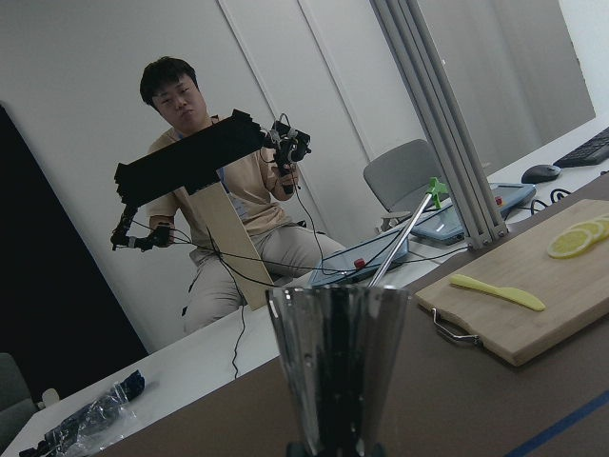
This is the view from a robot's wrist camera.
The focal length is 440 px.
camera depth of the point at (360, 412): 13.4 cm
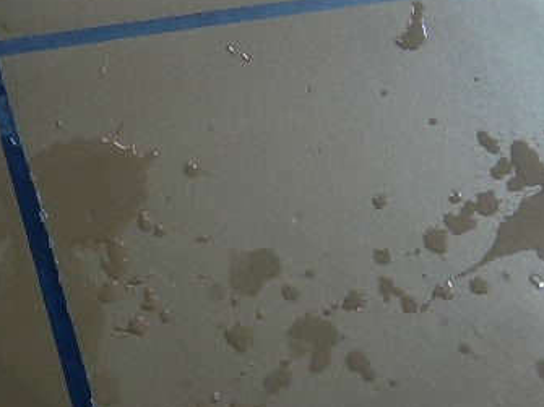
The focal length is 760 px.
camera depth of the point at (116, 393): 36.1 cm
